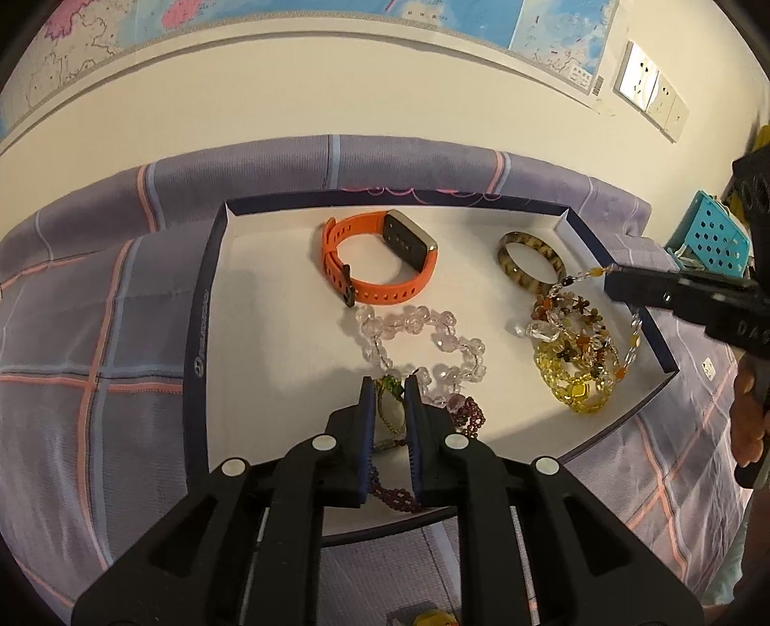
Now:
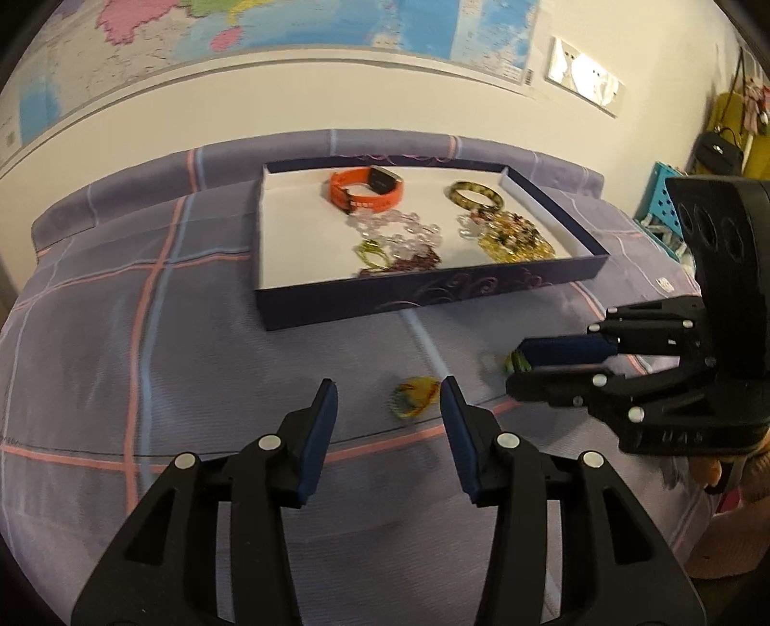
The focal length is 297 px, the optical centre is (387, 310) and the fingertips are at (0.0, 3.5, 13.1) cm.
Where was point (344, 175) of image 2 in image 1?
[346, 224]
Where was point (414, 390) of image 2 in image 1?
out of view
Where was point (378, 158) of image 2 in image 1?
[399, 194]
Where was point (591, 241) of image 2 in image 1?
[663, 347]
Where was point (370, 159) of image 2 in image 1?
[387, 194]
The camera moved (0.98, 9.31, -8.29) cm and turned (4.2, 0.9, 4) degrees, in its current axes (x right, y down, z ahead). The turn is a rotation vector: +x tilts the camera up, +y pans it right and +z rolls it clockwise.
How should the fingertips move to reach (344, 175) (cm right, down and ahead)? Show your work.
Same point in image 1: (346, 224)
Lens distortion: too large to triangulate
Depth ≈ 26.6 cm
Right of the camera ≈ -4.2 cm
Down from the camera ≈ -13.2 cm
Offset = (right, down, depth) − fingertips = (-4.2, -13.2, 26.6) − (0.0, 3.5, 13.1) = (-4.2, -16.7, 13.5) cm
Between the fingers? no
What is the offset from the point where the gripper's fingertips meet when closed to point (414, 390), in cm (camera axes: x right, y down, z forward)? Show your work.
Same point in image 1: out of view, so can't triangulate
Depth ≈ 13.5 cm
Right of the camera = (x − centre x) × depth ÷ focal length = (414 − 387) × 13.5 ÷ 297 = 1.2 cm
Down from the camera = (y − centre y) × depth ÷ focal length = (390 − 310) × 13.5 ÷ 297 = 3.6 cm
Offset = (right, down, depth) − fingertips = (1.2, 3.6, 13.5) − (0.0, 3.5, 13.1) = (1.2, 0.1, 0.4) cm
Between the fingers? yes
